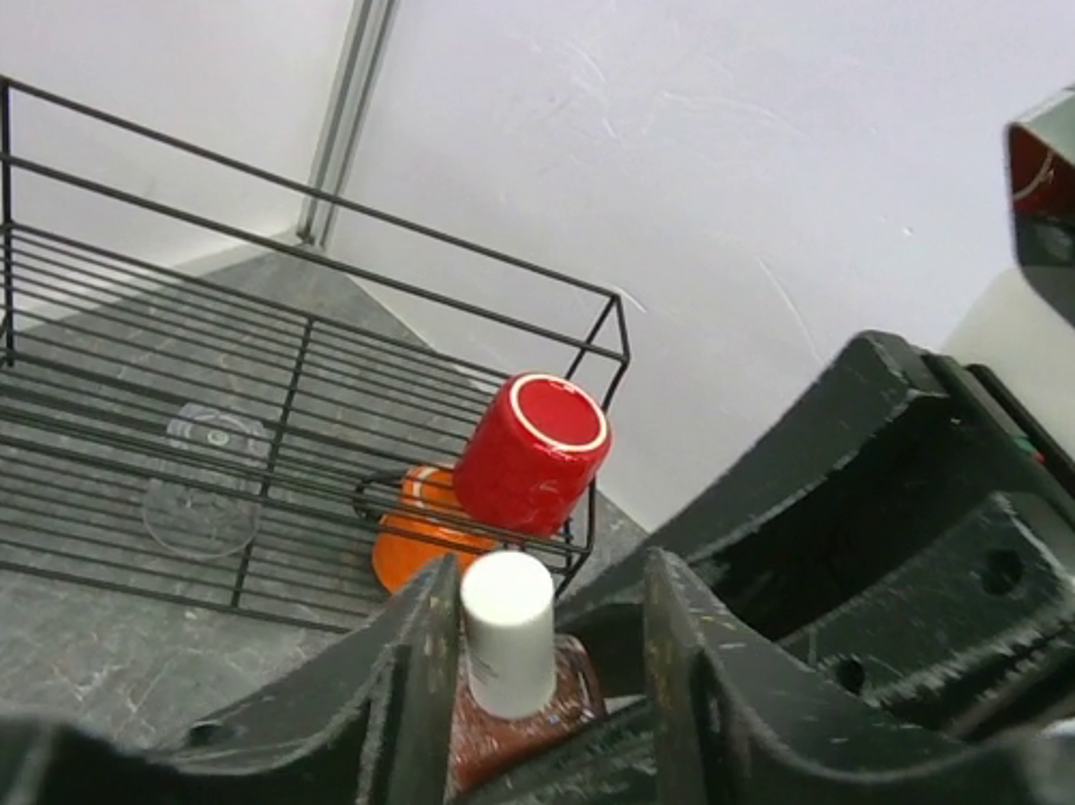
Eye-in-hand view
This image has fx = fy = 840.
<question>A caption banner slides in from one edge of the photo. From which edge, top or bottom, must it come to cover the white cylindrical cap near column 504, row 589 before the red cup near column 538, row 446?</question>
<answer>bottom</answer>
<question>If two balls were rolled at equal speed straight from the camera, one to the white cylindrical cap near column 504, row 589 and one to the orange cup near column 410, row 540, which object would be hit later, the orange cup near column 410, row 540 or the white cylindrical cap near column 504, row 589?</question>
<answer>the orange cup</answer>
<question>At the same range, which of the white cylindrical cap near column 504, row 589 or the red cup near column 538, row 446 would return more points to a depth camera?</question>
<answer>the red cup</answer>
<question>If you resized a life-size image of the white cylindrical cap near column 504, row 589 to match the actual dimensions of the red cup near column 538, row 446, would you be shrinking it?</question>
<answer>no</answer>
